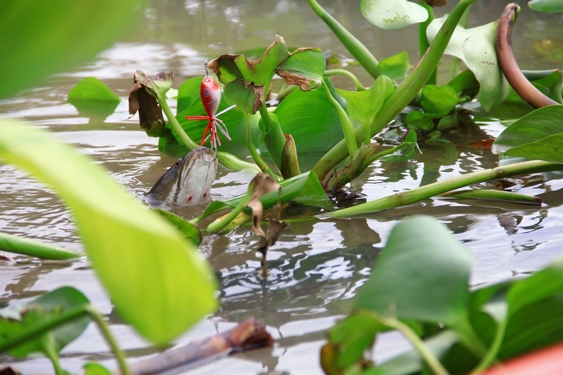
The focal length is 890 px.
Given the curled leaf at <251, 66> and the green stem at <192, 145>, return the one farther from the camera.

In this photo, of the curled leaf at <251, 66> and the green stem at <192, 145>, the more distant one is the green stem.

Guess the length of the fishing lure at <211, 112>.

Physically, the fishing lure at <211, 112> is about 86mm in length.

between the fishing lure at <211, 112> and the broad green leaf at <289, 192> which is further from camera

Between the fishing lure at <211, 112> and the broad green leaf at <289, 192>, the object deeper in the scene is the fishing lure.

